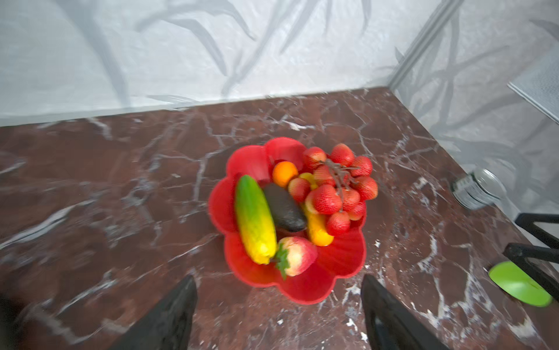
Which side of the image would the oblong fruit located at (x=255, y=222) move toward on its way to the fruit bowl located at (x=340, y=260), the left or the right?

Right

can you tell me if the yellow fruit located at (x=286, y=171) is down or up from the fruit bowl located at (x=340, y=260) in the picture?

Up

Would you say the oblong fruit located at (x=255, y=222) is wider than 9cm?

No

